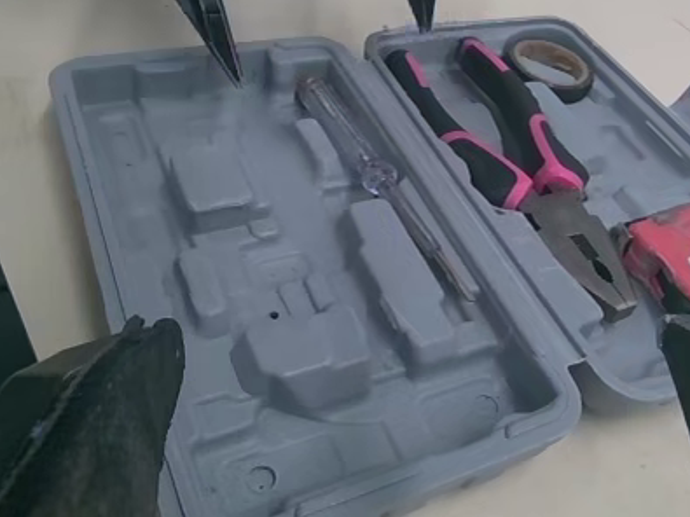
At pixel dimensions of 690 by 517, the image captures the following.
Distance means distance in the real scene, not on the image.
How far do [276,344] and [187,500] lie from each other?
50 millimetres

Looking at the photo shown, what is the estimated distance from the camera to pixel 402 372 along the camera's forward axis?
207 mm

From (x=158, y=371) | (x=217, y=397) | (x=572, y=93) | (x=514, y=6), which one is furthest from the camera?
(x=514, y=6)

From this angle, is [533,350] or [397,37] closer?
[533,350]

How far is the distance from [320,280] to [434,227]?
0.154ft

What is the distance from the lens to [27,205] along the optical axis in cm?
24.0

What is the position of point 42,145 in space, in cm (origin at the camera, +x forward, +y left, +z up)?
(26.0, 11.2, 4.2)

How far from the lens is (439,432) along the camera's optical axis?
0.642ft

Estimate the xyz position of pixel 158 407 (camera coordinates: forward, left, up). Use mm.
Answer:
(90, 24, -19)

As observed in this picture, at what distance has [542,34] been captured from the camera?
1.119 feet

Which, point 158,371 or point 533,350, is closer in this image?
point 158,371

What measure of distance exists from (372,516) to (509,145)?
6.76 inches

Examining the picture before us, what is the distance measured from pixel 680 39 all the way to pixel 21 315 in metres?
0.376

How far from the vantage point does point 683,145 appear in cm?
29.1

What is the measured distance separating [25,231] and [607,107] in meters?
0.250

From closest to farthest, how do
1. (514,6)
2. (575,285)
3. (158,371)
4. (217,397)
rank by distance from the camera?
(158,371) < (217,397) < (575,285) < (514,6)

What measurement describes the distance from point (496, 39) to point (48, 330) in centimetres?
23.9

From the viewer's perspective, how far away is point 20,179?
248 mm

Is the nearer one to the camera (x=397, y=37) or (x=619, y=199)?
(x=619, y=199)

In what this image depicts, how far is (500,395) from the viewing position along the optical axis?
0.205 metres

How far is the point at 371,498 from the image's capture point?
172 mm

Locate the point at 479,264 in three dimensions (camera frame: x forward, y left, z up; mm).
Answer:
(229, -45, -2)

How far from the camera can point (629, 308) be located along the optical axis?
229mm
